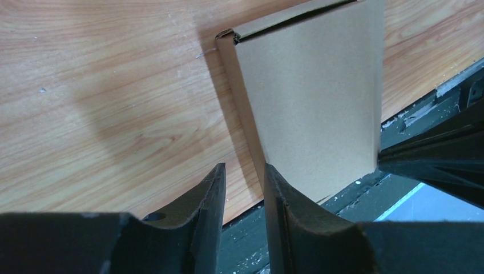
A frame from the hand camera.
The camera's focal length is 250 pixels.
Query: How far in front of the end effector tip, along its axis, is the brown paper box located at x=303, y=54?
(A) 0.8 in (B) 1.5 in
Result: B
Query: Are you pointing at the brown paper box closely enough that the miss is under 1 in?
(A) Yes (B) No
Result: B
